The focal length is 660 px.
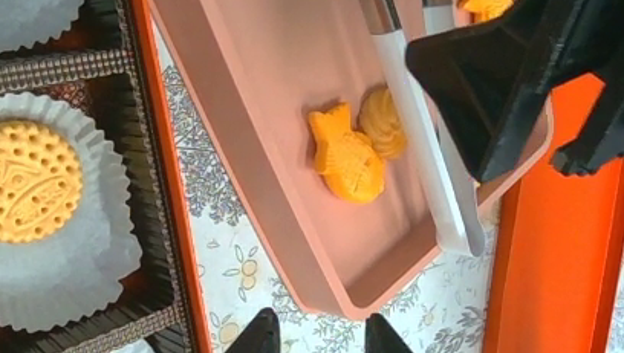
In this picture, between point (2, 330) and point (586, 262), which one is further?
point (586, 262)

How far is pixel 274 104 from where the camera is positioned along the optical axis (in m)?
0.329

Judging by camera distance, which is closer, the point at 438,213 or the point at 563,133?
the point at 438,213

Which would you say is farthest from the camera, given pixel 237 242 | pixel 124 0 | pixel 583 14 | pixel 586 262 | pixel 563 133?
pixel 586 262

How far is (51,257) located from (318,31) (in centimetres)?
17.0

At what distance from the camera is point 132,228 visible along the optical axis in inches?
10.90

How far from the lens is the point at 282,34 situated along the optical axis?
32.9 cm

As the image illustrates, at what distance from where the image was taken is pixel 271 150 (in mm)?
307

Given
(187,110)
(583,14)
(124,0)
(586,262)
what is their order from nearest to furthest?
(583,14) → (124,0) → (187,110) → (586,262)

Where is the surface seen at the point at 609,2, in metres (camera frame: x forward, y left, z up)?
(0.213, -0.096, 0.056)

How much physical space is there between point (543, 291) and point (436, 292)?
15.3 cm

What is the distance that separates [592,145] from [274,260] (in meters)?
0.180

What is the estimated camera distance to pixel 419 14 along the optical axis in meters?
0.389

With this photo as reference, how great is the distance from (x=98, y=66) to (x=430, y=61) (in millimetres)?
135

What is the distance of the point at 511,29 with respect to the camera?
9.10 inches

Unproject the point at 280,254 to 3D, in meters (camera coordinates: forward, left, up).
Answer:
(0.354, 0.017, -0.043)

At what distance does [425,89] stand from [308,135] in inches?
2.93

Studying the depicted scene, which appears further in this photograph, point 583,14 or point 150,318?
point 150,318

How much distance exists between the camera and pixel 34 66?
0.745 ft

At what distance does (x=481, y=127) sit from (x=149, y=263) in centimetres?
14.9

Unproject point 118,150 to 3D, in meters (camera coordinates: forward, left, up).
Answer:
(0.271, 0.078, 0.010)

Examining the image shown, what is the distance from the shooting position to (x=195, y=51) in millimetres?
296

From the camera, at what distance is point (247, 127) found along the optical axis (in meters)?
0.304
